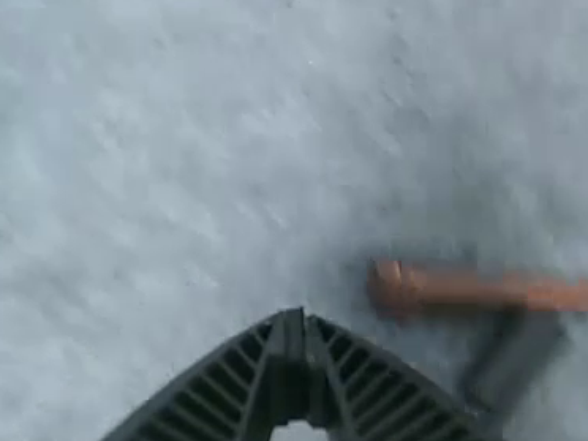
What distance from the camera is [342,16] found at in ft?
0.829

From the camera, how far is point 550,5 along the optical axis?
259mm

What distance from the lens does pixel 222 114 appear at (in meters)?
0.240

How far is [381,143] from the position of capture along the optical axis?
0.240 m

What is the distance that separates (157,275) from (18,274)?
4.0cm

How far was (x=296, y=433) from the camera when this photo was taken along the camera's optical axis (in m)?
0.214

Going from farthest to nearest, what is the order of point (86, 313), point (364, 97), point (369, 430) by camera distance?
point (364, 97), point (86, 313), point (369, 430)

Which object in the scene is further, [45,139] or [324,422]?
[45,139]

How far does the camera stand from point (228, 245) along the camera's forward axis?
228mm

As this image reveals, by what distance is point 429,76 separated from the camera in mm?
248

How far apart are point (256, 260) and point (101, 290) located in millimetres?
47

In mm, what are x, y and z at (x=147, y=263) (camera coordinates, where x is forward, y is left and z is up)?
(225, 45, -13)

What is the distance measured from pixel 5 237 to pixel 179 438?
151mm

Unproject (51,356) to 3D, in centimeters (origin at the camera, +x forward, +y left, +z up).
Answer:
(21.6, 7.1, -4.0)

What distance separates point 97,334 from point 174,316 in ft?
0.075

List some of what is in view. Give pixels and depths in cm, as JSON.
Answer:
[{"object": "grey mat", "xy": [84, 67], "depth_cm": 24.1}]

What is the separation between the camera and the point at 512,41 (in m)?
0.254

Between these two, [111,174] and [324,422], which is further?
[111,174]
